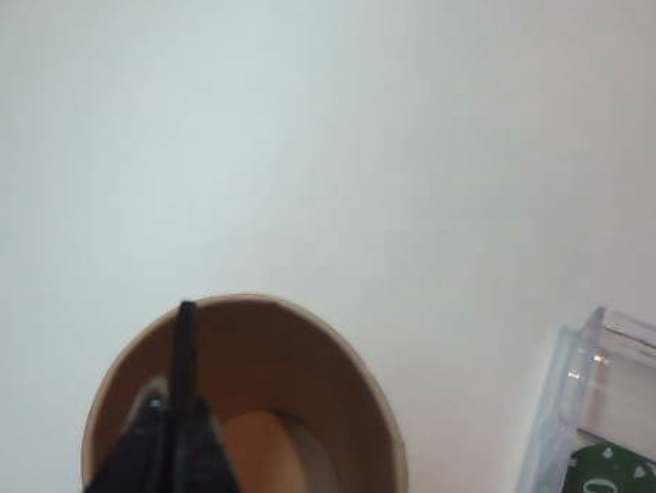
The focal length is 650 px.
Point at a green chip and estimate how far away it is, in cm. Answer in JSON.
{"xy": [606, 476], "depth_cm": 20.7}
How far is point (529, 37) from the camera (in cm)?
33.4
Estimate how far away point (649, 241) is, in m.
0.269
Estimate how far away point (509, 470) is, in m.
0.229
